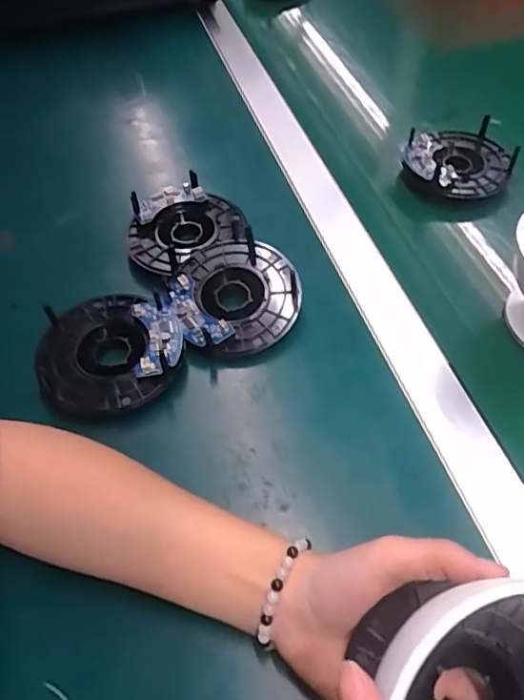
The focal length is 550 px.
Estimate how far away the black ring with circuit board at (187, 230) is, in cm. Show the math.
Edge pixels: (128, 259), (237, 205)
Real span ~ 10.5 cm
Span in pixels = sqrt((237 - 128)**2 + (259 - 205)**2) = 122 px
Depth = focal length * real span / span in pixels = 550 * 10.5 / 122 = 47.3 cm
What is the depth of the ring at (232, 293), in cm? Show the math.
Edge pixels: (224, 241), (265, 350)
Real span ~ 9.2 cm
Span in pixels = sqrt((265 - 224)**2 + (350 - 241)**2) = 116 px
Depth = focal length * real span / span in pixels = 550 * 9.2 / 116 = 43.6 cm
